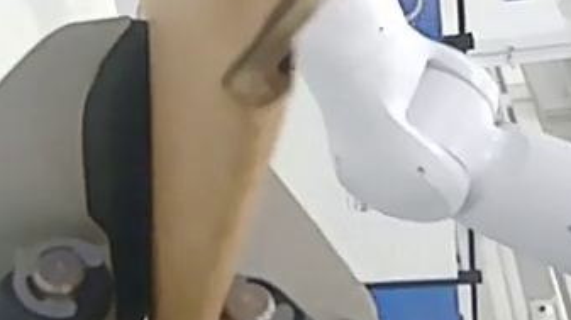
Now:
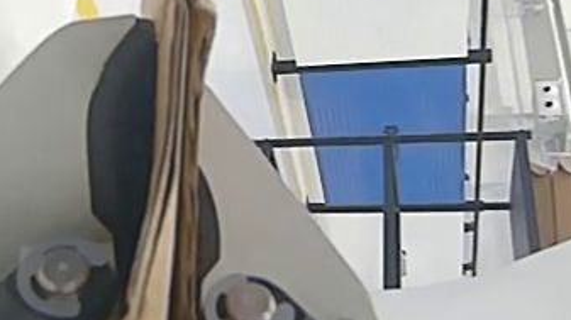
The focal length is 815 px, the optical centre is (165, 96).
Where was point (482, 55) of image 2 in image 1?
[472, 275]
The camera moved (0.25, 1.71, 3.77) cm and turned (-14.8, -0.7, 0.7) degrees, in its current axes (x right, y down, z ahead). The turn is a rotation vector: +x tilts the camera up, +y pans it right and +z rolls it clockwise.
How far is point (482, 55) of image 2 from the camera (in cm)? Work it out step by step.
In image 1: (472, 275)
Lens distortion: small
Without the rotation = (472, 275) rotated by (14.8, 0.7, -0.7) degrees = (477, 58)
Parallax in x = 477 - 482 = -5 px, too small to triangulate
Depth ≈ 367.3 cm
